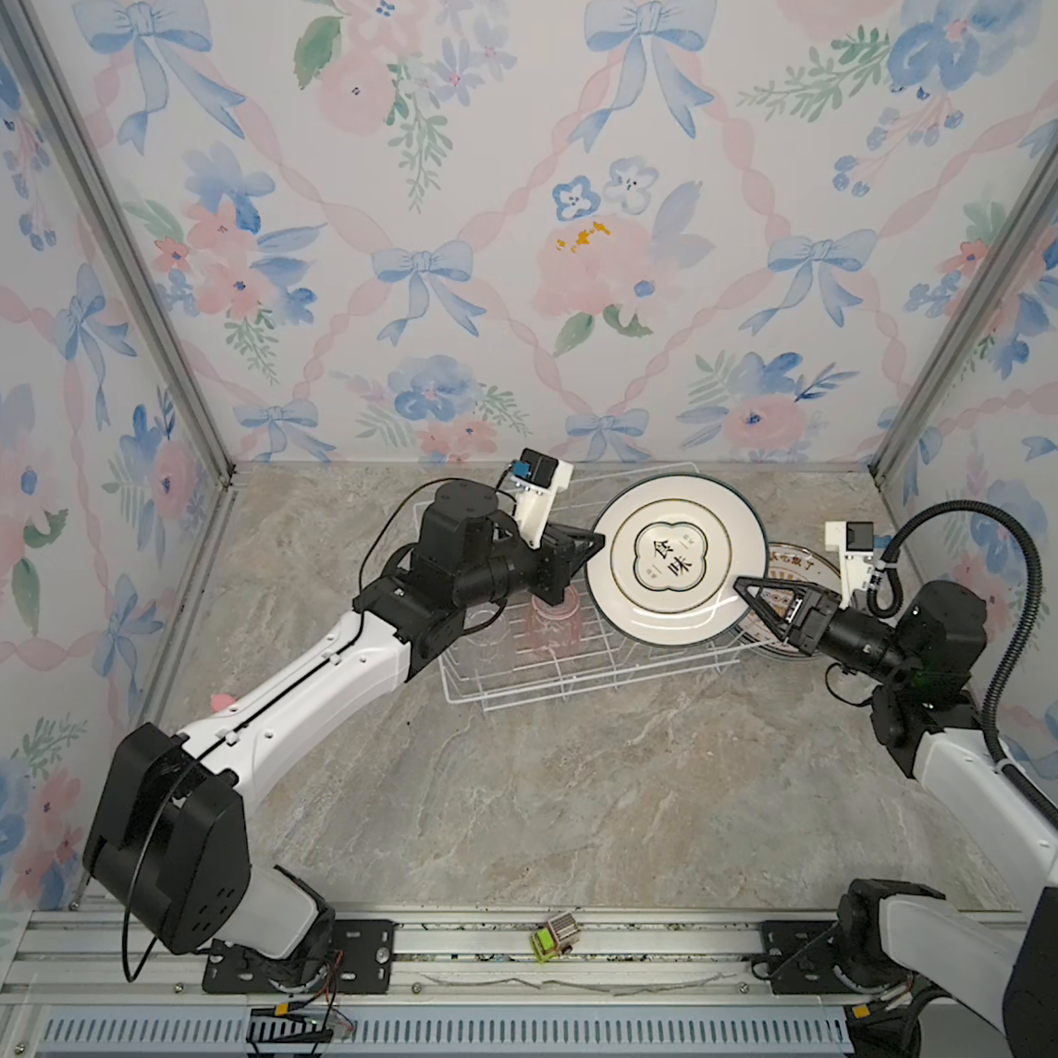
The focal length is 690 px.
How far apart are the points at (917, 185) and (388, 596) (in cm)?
86.2
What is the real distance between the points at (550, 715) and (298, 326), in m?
0.687
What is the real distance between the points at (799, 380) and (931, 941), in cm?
82.5
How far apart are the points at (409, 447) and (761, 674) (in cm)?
69.1
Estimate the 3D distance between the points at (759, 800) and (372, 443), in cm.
82.9
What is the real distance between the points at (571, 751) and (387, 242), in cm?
73.5
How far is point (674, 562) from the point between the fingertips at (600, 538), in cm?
8.9
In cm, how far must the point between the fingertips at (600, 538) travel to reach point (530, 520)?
10.8
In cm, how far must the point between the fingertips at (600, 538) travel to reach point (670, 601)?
11.0
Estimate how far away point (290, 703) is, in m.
0.491
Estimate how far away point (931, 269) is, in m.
0.980
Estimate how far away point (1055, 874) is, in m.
0.448
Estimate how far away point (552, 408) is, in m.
1.172
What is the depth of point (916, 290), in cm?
100.6
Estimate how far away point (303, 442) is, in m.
1.223
